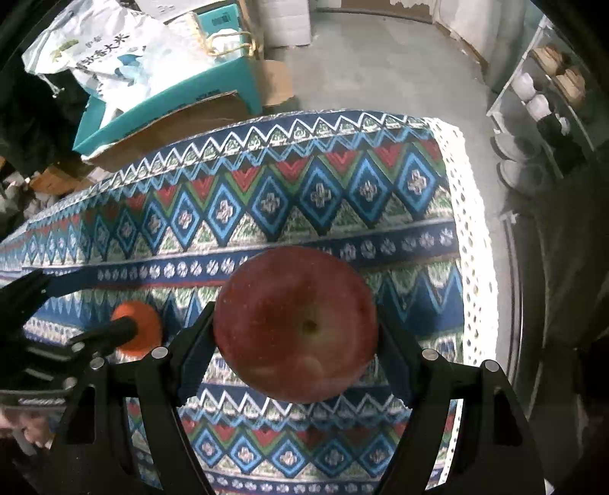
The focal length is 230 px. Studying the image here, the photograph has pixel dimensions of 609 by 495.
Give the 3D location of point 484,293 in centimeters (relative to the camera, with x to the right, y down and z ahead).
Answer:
(13.0, 3.2, 12.0)

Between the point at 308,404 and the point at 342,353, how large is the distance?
0.098 metres

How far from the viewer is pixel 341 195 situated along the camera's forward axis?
0.159 m

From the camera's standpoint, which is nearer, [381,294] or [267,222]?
[381,294]

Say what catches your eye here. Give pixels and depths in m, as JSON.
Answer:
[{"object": "red apple", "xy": [296, 323], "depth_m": 0.079}]

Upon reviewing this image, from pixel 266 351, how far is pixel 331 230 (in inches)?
4.04

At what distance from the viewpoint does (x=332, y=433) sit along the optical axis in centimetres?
13.3

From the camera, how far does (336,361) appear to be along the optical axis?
78 mm

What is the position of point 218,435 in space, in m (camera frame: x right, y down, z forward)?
(-0.065, 0.162, 0.145)

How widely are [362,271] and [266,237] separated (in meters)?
0.072

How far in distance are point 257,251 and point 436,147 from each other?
0.509ft

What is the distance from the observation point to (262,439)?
5.52 inches

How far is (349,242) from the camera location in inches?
6.22

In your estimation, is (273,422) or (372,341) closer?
(372,341)

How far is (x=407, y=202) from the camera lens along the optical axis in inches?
5.82

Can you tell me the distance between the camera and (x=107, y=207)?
17.7cm

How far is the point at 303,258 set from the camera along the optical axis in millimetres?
91

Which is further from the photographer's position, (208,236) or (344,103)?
(344,103)
